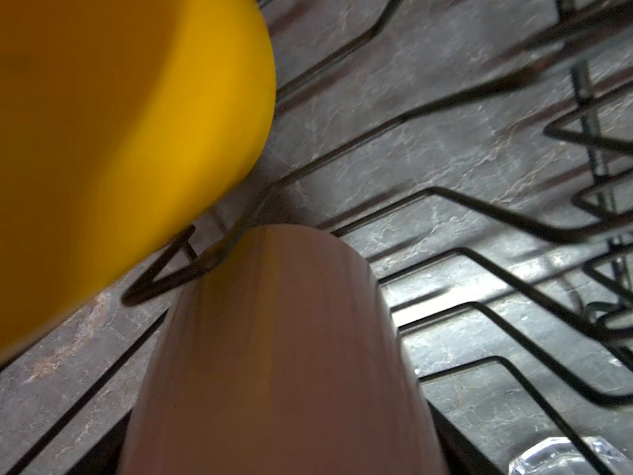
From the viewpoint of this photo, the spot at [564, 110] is 12.8 centimeters away.
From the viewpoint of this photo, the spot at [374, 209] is 13.9 centimeters away.
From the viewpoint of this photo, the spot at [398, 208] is 13.9 centimeters away.
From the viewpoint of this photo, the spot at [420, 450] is 6.2 centimeters away.
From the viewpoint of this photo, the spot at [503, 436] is 18.3 centimeters away.
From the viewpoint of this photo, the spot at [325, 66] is 12.1 centimeters away.
